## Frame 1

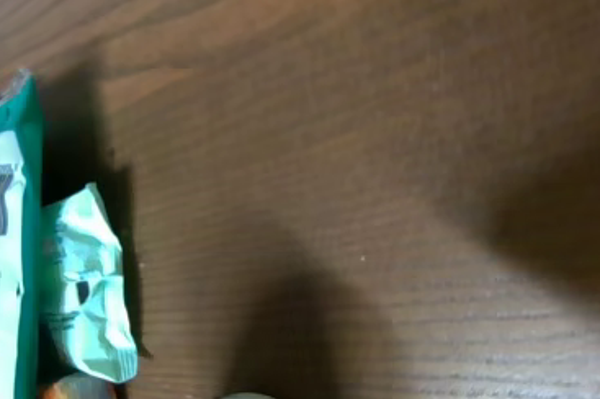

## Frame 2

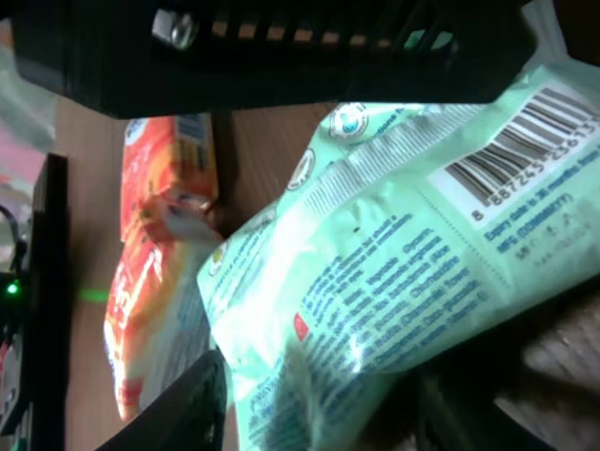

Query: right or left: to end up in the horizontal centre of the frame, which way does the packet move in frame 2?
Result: left
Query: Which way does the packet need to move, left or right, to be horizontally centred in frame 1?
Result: right
